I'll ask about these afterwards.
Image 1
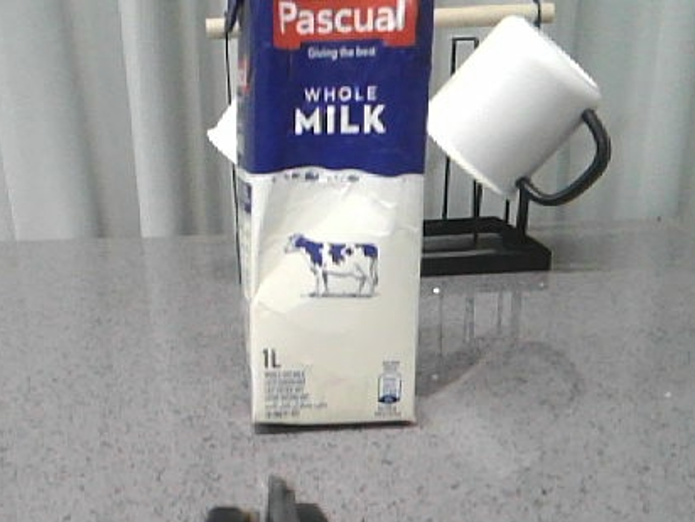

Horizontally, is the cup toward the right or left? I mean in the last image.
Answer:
Right
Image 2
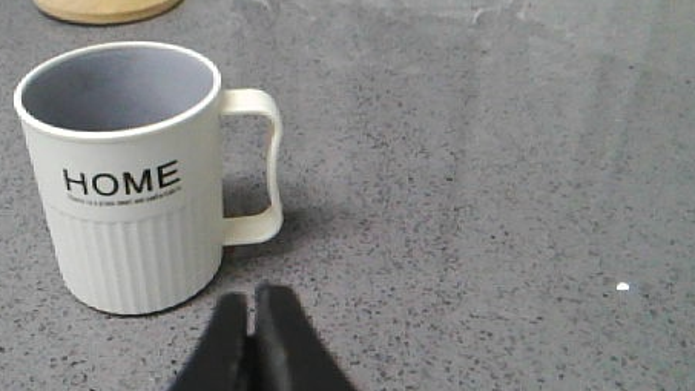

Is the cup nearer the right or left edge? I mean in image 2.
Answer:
Left
